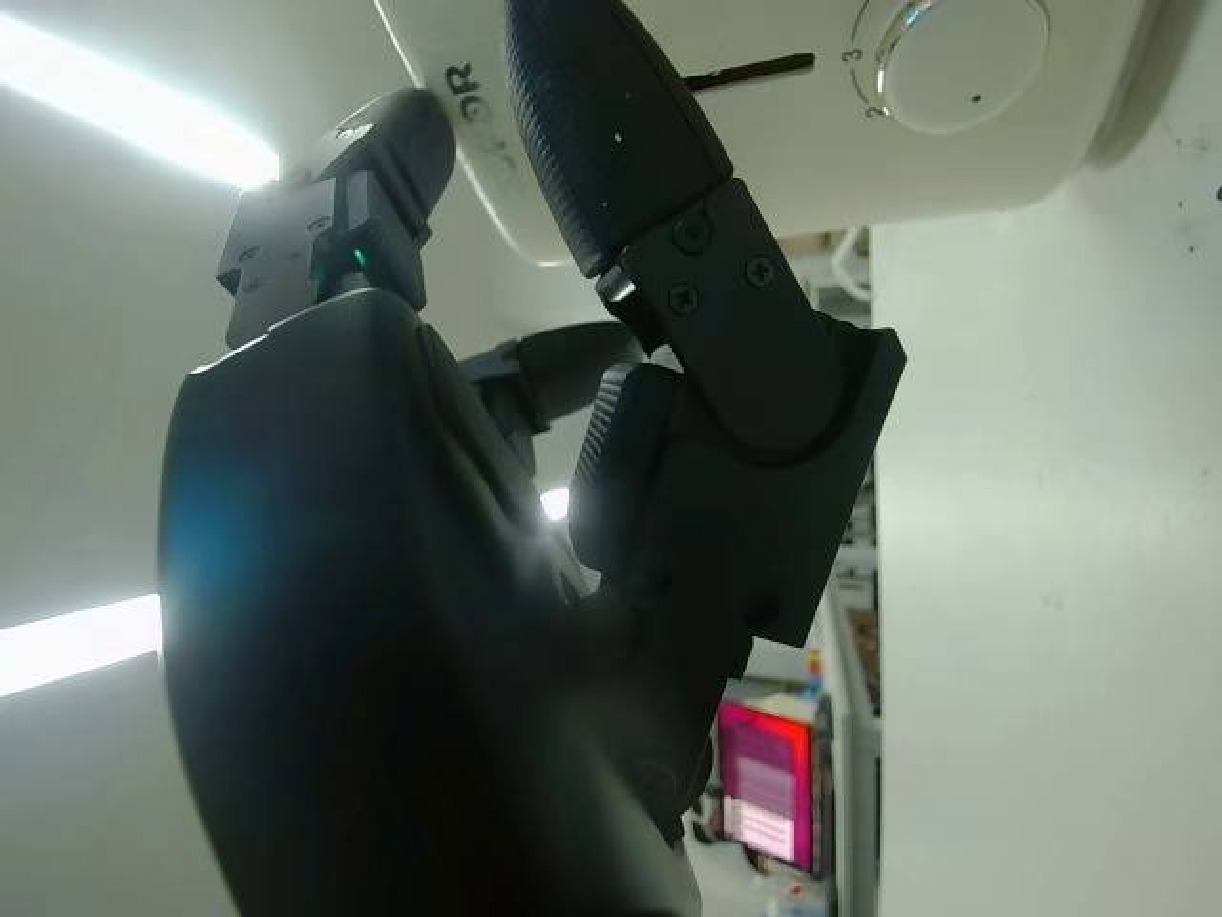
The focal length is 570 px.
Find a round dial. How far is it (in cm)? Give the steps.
Position in the image: (948, 60)
Endpoints: (879, 67), (1041, 67)
Size in the image = 1041 - 879 = 162 px
Real size ~ 2.9 cm
Distance = focal length * real size / size in the image = 570 * 2.9 / 162 = 10.2 cm
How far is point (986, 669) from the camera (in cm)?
25.5
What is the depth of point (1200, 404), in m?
0.111
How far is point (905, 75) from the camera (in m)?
0.108
